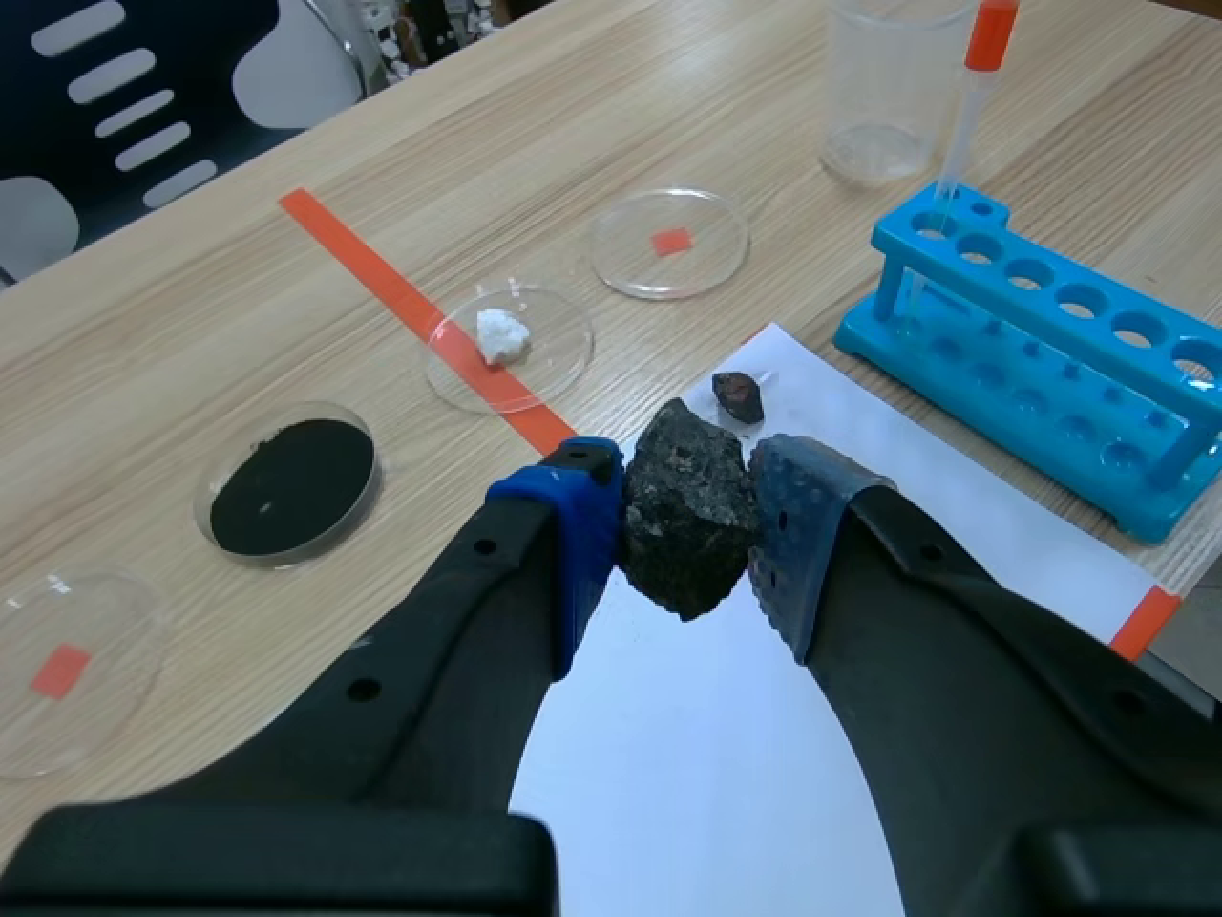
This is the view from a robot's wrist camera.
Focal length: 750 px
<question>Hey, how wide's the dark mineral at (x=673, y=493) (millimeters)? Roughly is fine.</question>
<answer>Roughly 23 mm.</answer>
